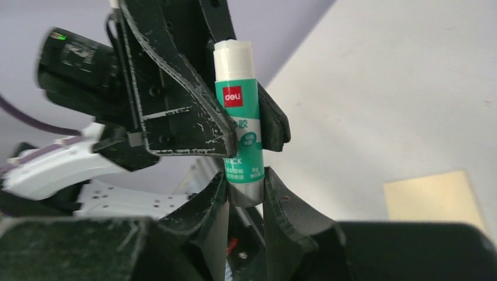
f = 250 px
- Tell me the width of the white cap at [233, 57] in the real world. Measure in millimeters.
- 17 millimeters or so.
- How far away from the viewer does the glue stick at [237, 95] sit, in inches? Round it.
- It's roughly 4 inches from the lens.
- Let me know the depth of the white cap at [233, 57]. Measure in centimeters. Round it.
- Maybe 11 centimeters.
